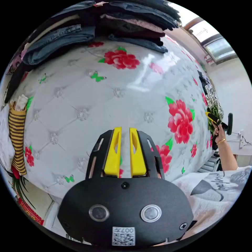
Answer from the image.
### depth of the point at (x=167, y=117)
About 25.9 cm.

### How far are the point at (x=190, y=148) and the point at (x=167, y=117) from each other?
About 24.2 cm.

### Estimate the camera's range to the point at (x=190, y=148).
About 29.7 cm.

